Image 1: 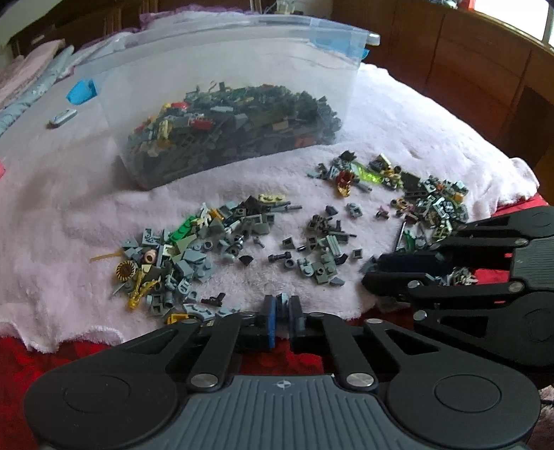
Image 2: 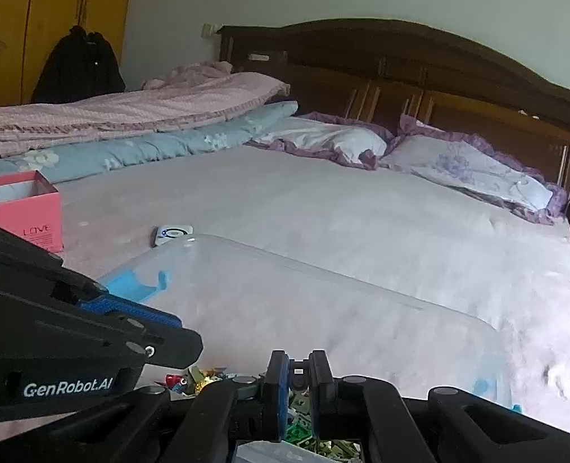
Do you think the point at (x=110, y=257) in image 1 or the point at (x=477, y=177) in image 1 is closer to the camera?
point at (x=110, y=257) in image 1
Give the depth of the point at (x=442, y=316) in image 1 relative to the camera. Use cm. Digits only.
10.3
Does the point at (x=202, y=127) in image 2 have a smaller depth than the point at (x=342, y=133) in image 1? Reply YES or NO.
NO.
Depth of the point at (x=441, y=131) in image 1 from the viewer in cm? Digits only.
35.1
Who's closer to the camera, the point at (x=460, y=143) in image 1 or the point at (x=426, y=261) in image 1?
point at (x=426, y=261) in image 1
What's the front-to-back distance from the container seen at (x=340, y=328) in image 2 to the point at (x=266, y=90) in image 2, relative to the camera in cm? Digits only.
150.4
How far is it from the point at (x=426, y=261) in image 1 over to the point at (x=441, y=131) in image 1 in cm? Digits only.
31.3
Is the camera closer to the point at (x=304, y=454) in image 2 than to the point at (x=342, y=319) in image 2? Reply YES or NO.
YES.
